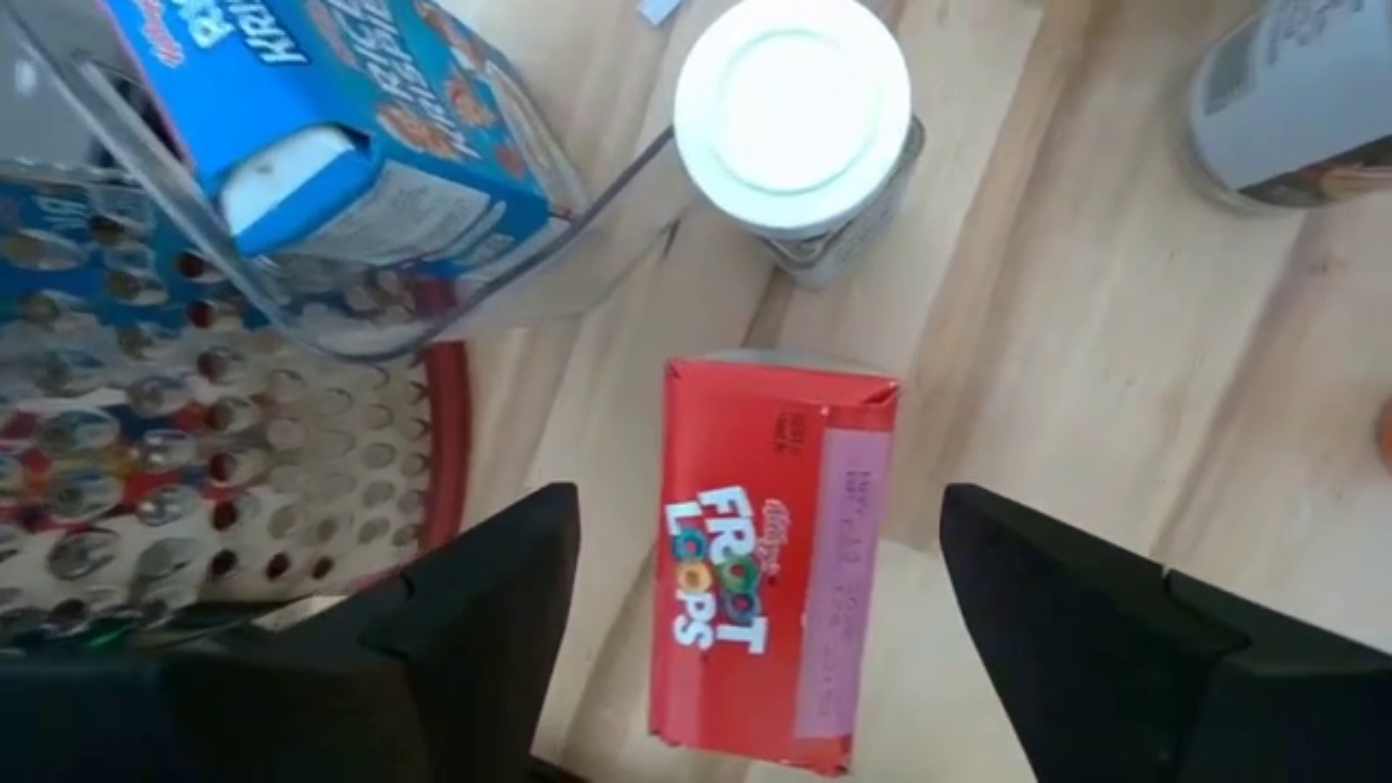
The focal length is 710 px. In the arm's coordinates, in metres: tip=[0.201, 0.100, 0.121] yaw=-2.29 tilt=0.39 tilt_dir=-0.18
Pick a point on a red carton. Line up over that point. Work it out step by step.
Red carton: pixel (779, 431)
Where the gripper would land: (775, 506)
Gap right in the image ≈ 0.001 m
Gap up in the image ≈ 0.013 m
Image right, in the arm's axes = (cos(yaw), sin(yaw)) = (cos(-2.29), sin(-2.29)) = (-0.659, -0.752)
Image up, in the arm's axes = (-sin(yaw), cos(yaw)) = (0.752, -0.659)
Move = gap right × image right + gap up × image up = 0.001 × (-0.659, -0.752) + 0.013 × (0.752, -0.659) = (0.009, -0.009) m
Target = tip + move = (0.201, 0.100) + (0.009, -0.009) = (0.210, 0.091) m
Length of the move = √(0.009² + (-0.009)²) = 0.013 m
Lined up to begin with (within 0.02 m)? 0.013 < 0.02, so yes
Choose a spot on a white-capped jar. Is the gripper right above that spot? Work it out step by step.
White-capped jar: pixel (799, 131)
Where the gripper would land: (775, 506)
Gap right in the image ≈ 0.002 m
Gap up in the image ≈ 0.069 m
Image right, in the arm's axes = (cos(yaw), sin(yaw)) = (cos(-2.29), sin(-2.29)) = (-0.659, -0.752)
Image up, in the arm's axes = (-sin(yaw), cos(yaw)) = (0.752, -0.659)
Move = gap right × image right + gap up × image up = 0.002 × (-0.659, -0.752) + 0.069 × (0.752, -0.659) = (0.051, -0.047) m
Target = tip + move = (0.201, 0.100) + (0.051, -0.047) = (0.252, 0.053) m
Length of the move = √(0.051² + (-0.047)²) = 0.069 m
Lined up (within 0.02 m)? 0.069 ≥ 0.02, so no
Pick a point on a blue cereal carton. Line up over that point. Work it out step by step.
Blue cereal carton: pixel (375, 155)
Where the gripper would land: (775, 506)
Gap right in the image ≈ -0.074 m
Gap up in the image ≈ 0.063 m
Image right, in the arm's axes = (cos(yaw), sin(yaw)) = (cos(-2.29), sin(-2.29)) = (-0.659, -0.752)
Image up, in the arm's axes = (-sin(yaw), cos(yaw)) = (0.752, -0.659)
Move = gap right × image right + gap up × image up = -0.074 × (-0.659, -0.752) + 0.063 × (0.752, -0.659) = (0.096, 0.014) m
Target = tip + move = (0.201, 0.100) + (0.096, 0.014) = (0.297, 0.114) m
Length of the move = √(0.096² + 0.014²) = 0.097 m
Lined up to begin with (within 0.02 m)? 0.097 ≥ 0.02, so no
